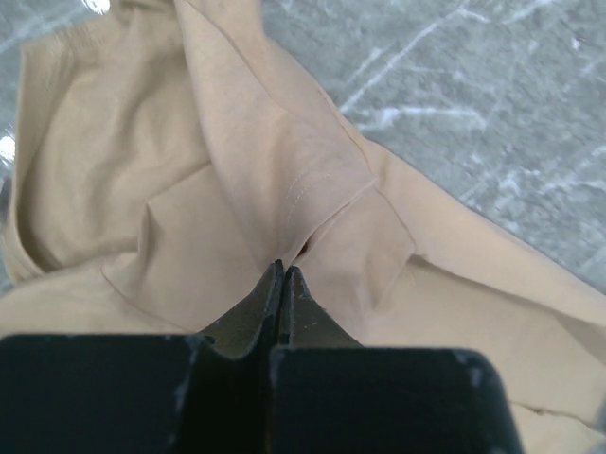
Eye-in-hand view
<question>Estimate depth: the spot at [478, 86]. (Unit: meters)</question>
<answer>about 0.290 m</answer>
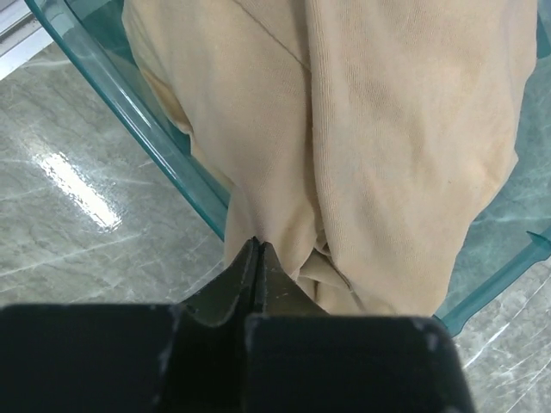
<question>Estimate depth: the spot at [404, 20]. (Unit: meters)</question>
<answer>about 0.137 m</answer>
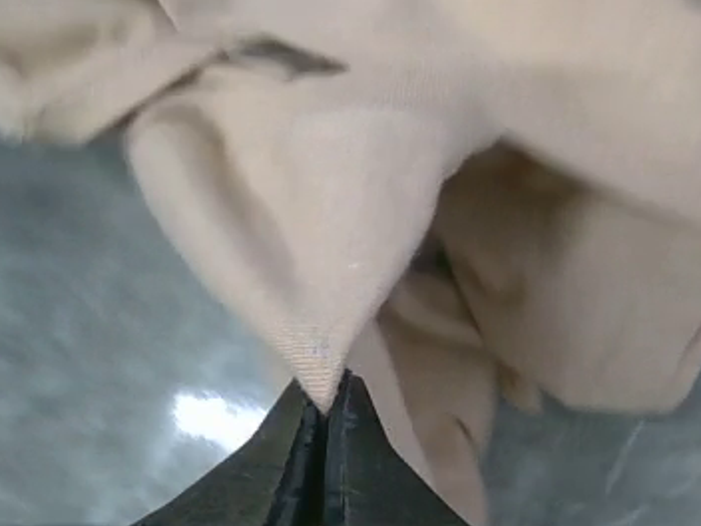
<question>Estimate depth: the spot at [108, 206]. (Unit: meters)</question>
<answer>about 0.359 m</answer>
